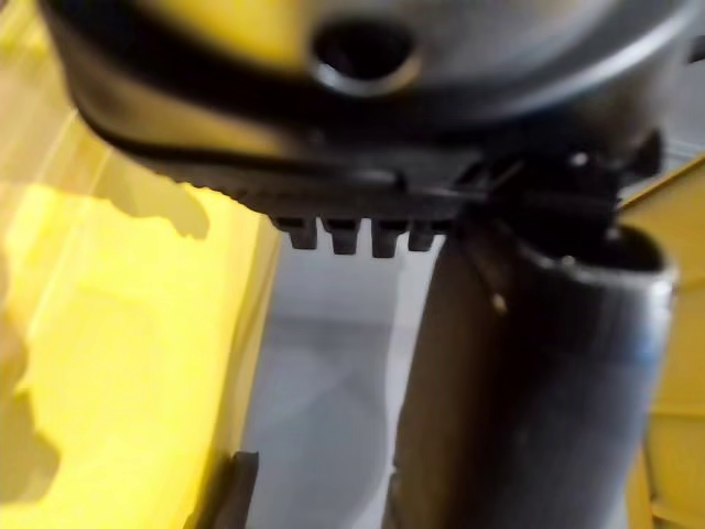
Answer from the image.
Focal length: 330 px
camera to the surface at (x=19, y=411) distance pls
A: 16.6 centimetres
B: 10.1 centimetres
B: 10.1 centimetres
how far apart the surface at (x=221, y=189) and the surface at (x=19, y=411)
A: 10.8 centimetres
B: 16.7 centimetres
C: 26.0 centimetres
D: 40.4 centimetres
A: 10.8 centimetres
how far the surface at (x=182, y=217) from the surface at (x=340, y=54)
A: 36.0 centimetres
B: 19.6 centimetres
B: 19.6 centimetres
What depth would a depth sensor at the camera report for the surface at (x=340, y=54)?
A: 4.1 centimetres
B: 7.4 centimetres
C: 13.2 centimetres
A: 4.1 centimetres
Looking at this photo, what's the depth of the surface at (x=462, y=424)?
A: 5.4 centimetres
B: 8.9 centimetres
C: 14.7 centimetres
A: 5.4 centimetres
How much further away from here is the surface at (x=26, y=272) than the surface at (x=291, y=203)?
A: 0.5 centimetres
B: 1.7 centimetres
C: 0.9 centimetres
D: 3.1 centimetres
D: 3.1 centimetres
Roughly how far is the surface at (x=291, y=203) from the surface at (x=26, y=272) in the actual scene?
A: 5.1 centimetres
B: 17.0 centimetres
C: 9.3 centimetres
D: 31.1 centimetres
C: 9.3 centimetres
